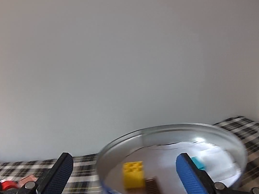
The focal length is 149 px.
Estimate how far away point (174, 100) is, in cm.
41.8
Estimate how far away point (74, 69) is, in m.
0.383
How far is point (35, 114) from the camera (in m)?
0.400
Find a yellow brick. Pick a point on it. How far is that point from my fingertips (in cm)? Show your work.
Where the fingertips would meet: pixel (124, 155), depth ≈ 12.9 cm
Yellow brick: pixel (133, 175), depth ≈ 22.0 cm
Ahead = object depth - fingertip depth = 22.0 - 12.9 = 9.1 cm
Right of the fingertips ≈ 1.4 cm
Down from the fingertips ≈ 5.9 cm
Distance = sqrt(ahead^2 + right^2 + down^2) = sqrt(9.1^2 + 1.4^2 + 5.9^2) = 10.9 cm
